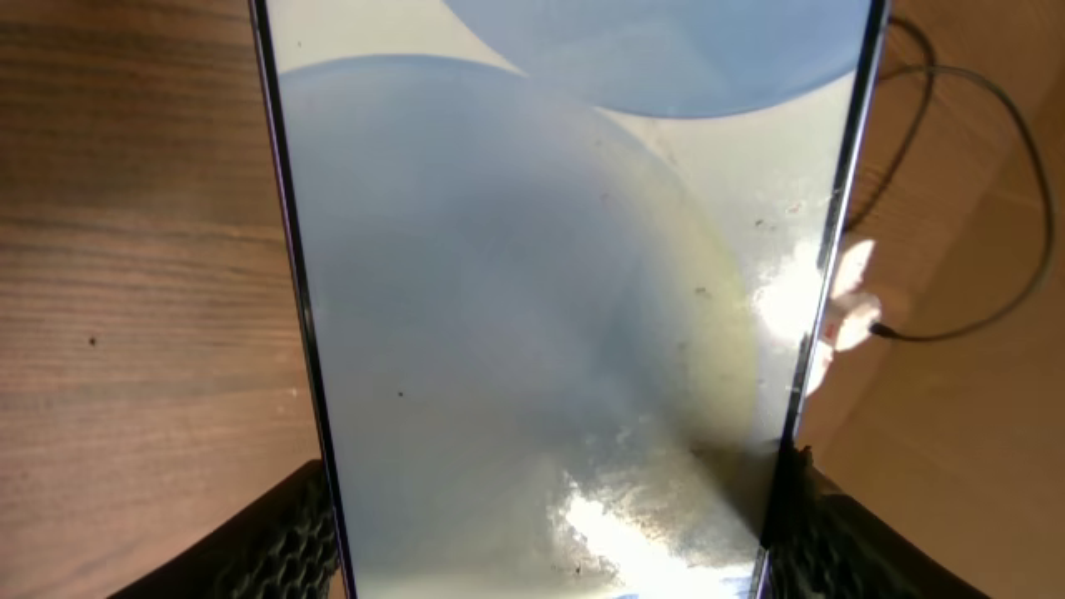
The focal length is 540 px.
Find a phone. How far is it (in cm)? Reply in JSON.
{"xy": [563, 160], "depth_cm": 7.1}
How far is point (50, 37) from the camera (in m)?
0.161
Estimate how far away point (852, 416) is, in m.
0.902
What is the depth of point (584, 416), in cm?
8.5
